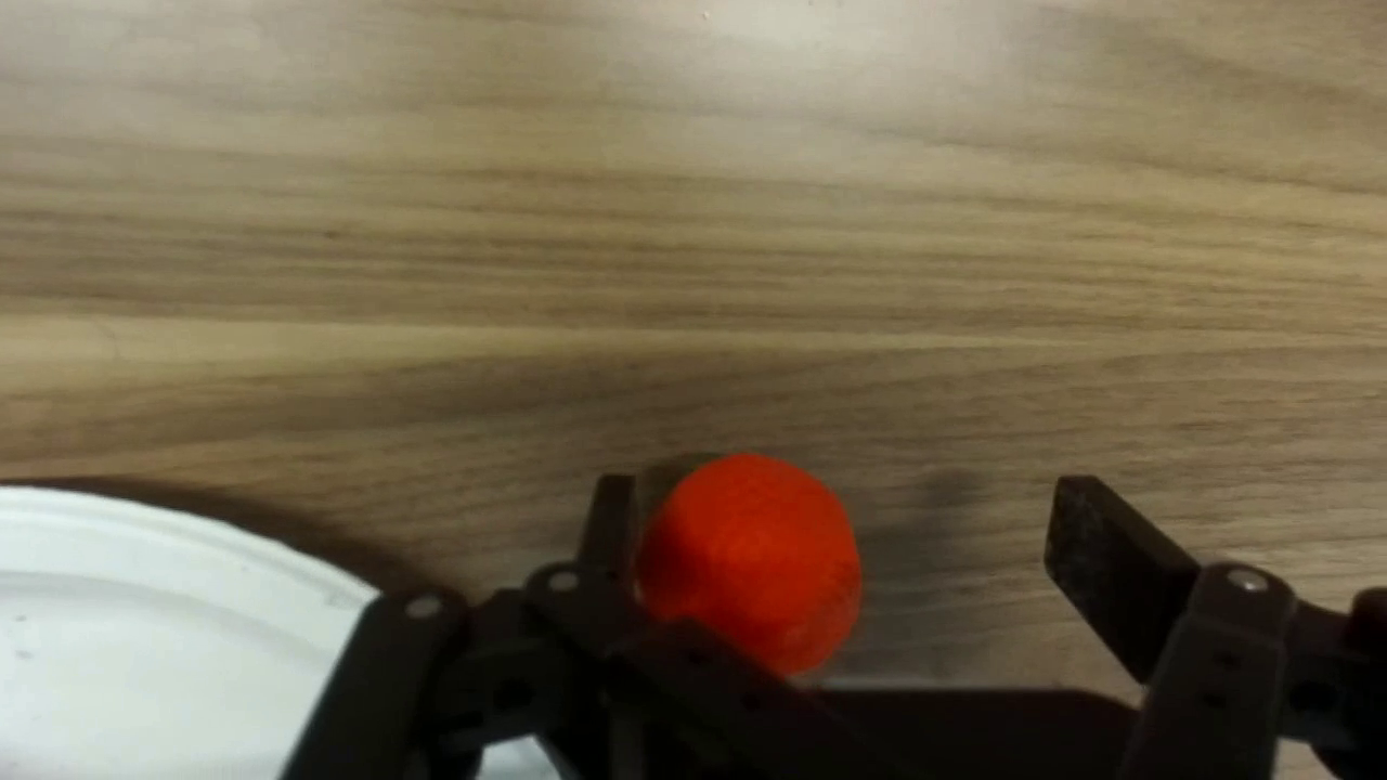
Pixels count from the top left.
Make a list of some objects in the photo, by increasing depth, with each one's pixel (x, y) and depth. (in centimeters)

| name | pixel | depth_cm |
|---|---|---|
| orange ball | [754, 548] | 14.2 |
| white plate | [140, 641] | 16.7 |

